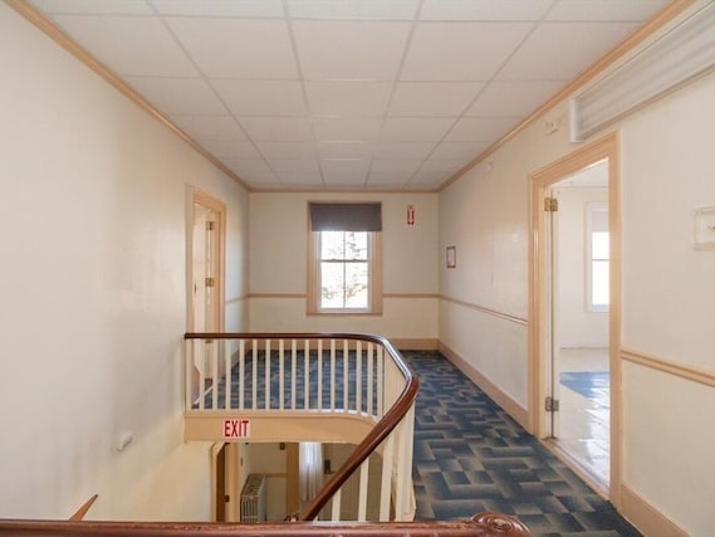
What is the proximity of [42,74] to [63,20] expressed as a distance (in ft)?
0.94

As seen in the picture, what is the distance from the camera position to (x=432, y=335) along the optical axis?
22.0 ft

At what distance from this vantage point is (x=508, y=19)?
6.60 feet

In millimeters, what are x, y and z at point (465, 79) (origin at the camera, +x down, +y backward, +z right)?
(-1219, -2669, 698)

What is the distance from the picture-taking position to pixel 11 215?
181cm

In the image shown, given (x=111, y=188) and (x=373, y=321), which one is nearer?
(x=111, y=188)

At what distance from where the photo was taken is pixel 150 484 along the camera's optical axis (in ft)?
10.5

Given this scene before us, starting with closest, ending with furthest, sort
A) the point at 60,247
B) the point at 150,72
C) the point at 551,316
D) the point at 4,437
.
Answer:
the point at 4,437, the point at 60,247, the point at 150,72, the point at 551,316

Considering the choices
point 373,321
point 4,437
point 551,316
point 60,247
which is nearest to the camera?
point 4,437

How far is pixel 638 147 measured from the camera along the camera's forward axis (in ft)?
7.31

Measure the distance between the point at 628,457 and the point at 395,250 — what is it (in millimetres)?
4593

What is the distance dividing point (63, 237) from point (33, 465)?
45.0 inches

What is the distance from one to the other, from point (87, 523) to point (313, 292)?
566 cm

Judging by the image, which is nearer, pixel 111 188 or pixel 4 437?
pixel 4 437

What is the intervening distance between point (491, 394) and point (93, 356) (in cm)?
365

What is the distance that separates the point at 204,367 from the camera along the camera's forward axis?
421cm

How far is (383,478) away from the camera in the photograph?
63.1 inches

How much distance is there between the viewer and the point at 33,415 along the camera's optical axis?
1.96 m

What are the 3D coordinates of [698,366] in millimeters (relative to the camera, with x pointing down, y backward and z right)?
(442, -1878, 1534)

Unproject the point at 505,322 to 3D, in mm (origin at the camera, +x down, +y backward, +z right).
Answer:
(527, -4030, 1444)

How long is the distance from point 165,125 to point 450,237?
3985 millimetres

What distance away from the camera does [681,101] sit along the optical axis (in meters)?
1.94

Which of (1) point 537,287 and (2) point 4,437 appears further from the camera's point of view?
(1) point 537,287
